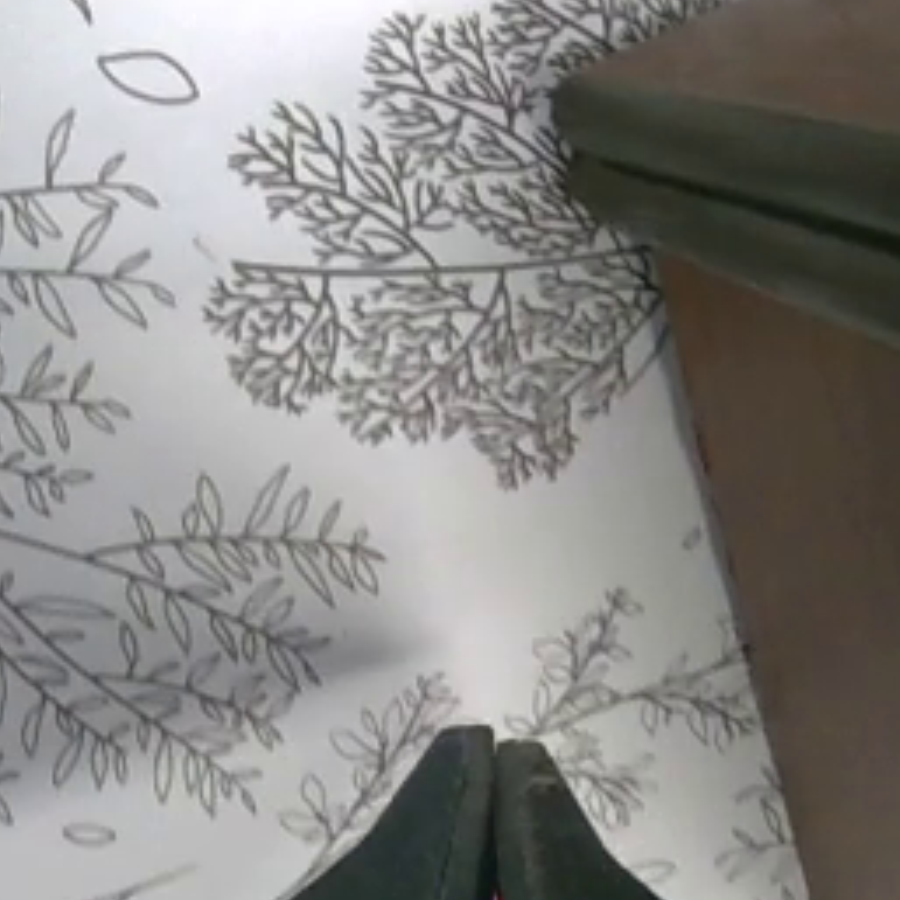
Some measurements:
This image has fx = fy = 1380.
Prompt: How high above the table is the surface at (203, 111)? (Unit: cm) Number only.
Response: 0.0

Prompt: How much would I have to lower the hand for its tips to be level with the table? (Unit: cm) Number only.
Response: 2.3

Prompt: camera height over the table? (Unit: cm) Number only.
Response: 14.5

